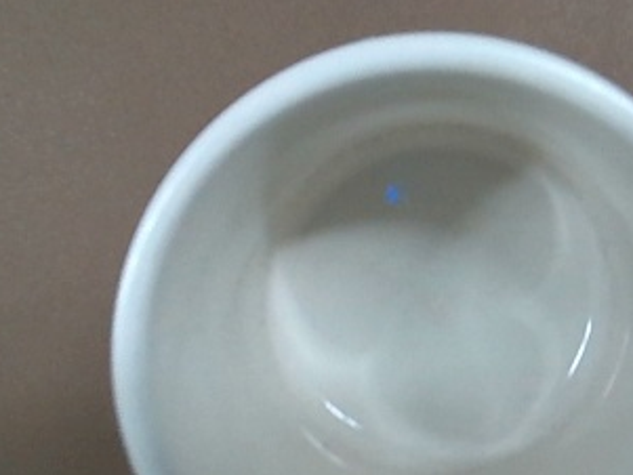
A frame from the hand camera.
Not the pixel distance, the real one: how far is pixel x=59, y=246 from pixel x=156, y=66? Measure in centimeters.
5.1 cm.

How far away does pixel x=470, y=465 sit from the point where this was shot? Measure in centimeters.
18.5 cm.

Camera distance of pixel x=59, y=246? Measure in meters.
0.214 m.

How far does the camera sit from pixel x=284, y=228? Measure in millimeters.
194 mm.

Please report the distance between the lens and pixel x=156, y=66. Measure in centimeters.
20.9 cm.

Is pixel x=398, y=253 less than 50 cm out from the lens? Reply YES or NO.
YES.

